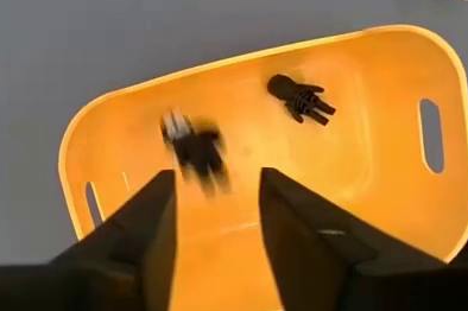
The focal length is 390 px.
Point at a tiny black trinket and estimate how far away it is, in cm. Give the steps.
Location: (196, 148)
Endpoints: (177, 112), (220, 186)
Apparent size = √((220 − 177)² + (186 − 112)²) = 86 px
Physical size ≈ 4.6 cm
Distance = focal length × physical size / apparent size = 390 × 4.6 / 86 = 20.9 cm
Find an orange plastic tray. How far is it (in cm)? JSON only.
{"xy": [372, 172], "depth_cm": 19.8}
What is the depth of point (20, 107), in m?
0.193
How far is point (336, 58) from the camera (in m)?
0.189
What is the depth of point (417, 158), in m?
0.169
